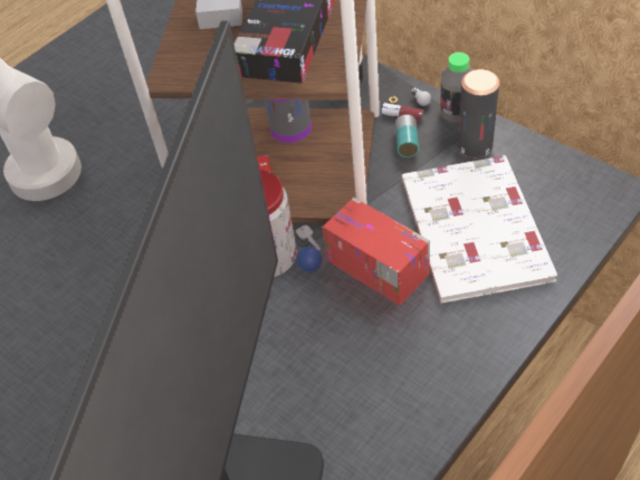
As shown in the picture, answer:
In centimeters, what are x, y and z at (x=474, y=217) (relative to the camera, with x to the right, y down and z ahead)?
(22.0, -3.3, 120.6)

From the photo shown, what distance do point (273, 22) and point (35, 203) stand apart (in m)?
0.506

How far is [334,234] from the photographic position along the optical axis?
113.1 centimetres

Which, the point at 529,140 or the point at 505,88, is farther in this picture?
the point at 505,88

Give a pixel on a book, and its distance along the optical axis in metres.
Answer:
(477, 229), 1.191 metres

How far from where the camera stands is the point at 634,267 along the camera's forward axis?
6.059ft

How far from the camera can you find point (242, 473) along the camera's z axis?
3.257 ft

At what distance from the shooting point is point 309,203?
1252mm

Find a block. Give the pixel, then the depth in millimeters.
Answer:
(219, 10), 1129 millimeters

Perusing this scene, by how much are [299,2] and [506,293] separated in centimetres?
47.1

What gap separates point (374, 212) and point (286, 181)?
19.4 centimetres

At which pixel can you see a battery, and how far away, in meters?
(407,135), 1.293 meters

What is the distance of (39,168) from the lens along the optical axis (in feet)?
4.258

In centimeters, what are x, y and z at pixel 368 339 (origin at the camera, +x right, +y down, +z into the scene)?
(6.3, 13.1, 110.7)

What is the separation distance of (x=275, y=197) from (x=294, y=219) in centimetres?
15.4

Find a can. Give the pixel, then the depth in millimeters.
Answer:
(478, 113), 1223 millimeters

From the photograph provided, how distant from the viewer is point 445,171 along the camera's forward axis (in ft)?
4.156

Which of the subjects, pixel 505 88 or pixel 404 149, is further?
pixel 505 88

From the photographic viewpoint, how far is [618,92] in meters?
1.569

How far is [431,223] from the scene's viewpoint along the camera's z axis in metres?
1.205
